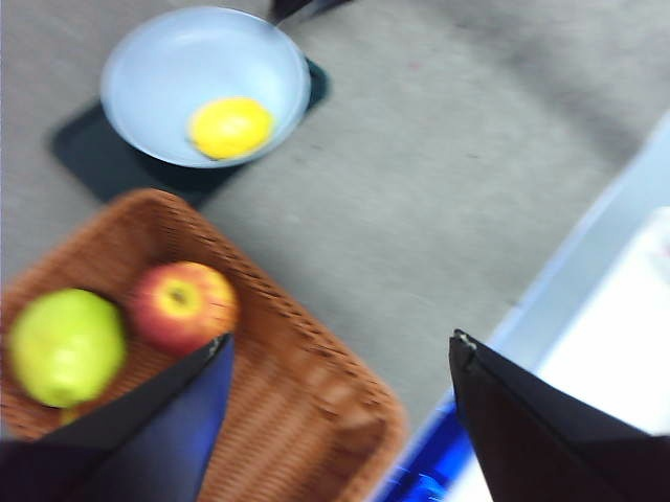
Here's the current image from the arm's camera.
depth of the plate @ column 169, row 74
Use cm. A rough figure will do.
53 cm

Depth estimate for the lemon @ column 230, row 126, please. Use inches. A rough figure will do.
17 in

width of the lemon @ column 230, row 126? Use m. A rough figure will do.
0.06 m

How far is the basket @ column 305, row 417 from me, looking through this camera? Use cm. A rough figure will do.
39 cm

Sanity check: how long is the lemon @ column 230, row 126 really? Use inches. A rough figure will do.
3 in

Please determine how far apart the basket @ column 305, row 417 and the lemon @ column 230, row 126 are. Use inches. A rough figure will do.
11 in

